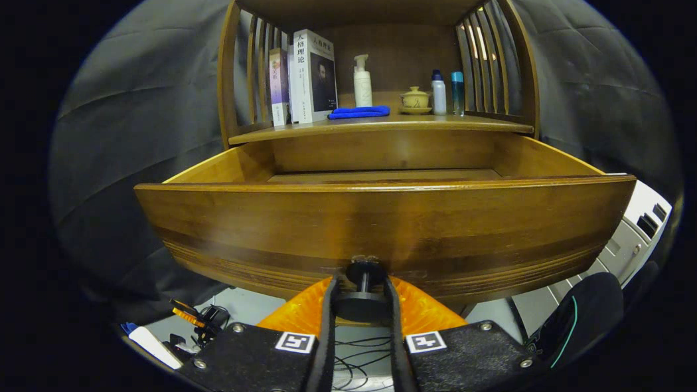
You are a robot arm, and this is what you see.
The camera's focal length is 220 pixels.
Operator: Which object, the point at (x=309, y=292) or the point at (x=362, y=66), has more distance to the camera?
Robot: The point at (x=362, y=66)
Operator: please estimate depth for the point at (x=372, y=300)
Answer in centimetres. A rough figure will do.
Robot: 11 centimeters
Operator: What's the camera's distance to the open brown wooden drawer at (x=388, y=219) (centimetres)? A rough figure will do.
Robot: 13 centimeters
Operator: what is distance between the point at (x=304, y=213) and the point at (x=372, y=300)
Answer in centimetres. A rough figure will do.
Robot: 7 centimeters
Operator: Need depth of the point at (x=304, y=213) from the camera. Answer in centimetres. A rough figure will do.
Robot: 14 centimeters
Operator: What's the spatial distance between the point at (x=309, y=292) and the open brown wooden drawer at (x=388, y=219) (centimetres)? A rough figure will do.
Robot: 7 centimeters
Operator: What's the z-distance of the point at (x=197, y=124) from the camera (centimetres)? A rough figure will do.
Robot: 77 centimeters
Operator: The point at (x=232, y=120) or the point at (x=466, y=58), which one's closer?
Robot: The point at (x=232, y=120)
